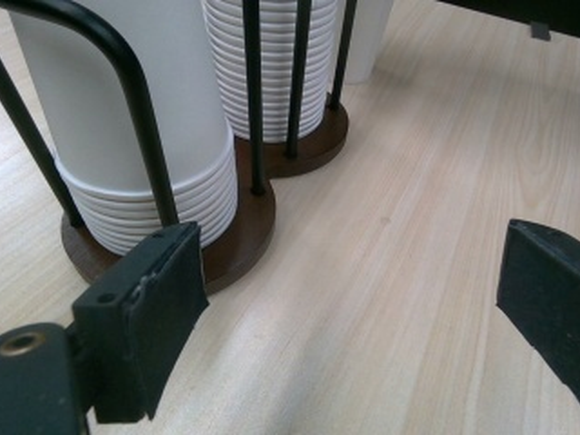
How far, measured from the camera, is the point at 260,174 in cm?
21.0

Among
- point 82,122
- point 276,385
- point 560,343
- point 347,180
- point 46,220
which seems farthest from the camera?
point 347,180

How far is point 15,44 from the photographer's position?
34.0 centimetres

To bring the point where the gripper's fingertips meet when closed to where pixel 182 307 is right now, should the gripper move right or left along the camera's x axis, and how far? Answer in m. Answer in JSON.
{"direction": "left", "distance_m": 0.040}

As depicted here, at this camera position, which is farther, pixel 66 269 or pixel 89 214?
pixel 66 269

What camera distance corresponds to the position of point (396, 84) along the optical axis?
33.8 cm

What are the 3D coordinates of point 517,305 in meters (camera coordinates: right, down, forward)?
(0.052, 0.020, 0.087)

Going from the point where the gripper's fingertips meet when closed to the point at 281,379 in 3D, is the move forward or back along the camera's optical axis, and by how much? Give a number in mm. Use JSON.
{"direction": "forward", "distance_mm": 52}

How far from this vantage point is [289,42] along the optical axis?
0.204 m

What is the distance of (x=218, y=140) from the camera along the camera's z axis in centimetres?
16.9

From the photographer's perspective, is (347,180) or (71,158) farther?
(347,180)

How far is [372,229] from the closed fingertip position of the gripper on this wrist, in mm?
115

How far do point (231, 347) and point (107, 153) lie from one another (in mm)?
93

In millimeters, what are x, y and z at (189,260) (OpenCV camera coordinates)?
(-23, 10, 91)

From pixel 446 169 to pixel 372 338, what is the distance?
14.2 centimetres

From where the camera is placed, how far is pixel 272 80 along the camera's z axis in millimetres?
219

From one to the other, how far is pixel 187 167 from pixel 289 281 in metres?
0.075

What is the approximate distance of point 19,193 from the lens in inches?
8.93

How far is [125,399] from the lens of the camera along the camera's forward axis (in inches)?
2.69

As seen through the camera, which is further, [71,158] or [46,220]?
[46,220]

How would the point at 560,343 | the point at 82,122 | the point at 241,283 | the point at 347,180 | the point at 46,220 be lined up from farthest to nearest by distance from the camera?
the point at 347,180 → the point at 46,220 → the point at 241,283 → the point at 82,122 → the point at 560,343

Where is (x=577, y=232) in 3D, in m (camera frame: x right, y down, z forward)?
(0.178, 0.010, 0.232)

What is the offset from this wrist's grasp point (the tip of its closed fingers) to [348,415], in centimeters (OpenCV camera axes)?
(0.7, 7.2, 4.3)

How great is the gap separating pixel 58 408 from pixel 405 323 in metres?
0.161

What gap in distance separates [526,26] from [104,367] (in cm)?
56.1

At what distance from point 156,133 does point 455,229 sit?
177mm

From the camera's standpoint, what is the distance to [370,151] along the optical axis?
0.892ft
